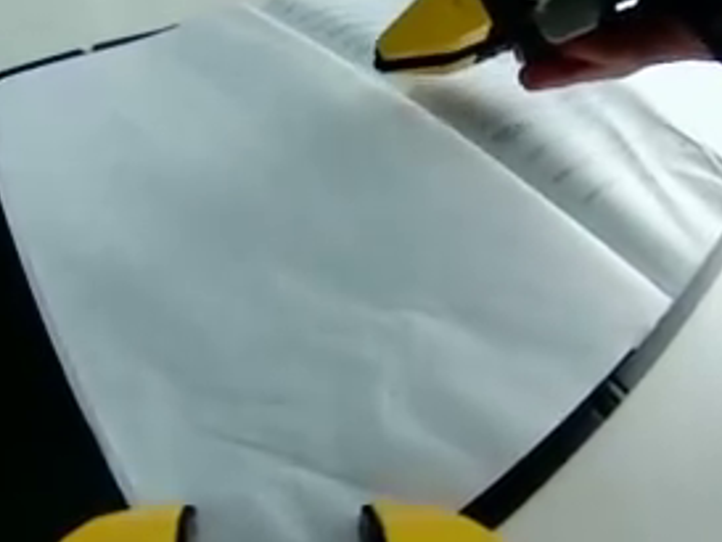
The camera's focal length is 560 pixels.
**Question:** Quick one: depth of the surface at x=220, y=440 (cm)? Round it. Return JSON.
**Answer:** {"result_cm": 14}

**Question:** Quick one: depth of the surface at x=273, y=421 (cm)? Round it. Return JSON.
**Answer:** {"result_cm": 14}

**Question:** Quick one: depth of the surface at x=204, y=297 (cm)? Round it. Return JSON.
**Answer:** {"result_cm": 17}

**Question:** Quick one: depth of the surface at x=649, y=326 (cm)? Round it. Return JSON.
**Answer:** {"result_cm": 18}

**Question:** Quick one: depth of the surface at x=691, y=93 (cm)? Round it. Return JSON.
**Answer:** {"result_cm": 40}

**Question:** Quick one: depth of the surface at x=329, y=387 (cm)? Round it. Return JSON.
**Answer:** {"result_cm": 15}

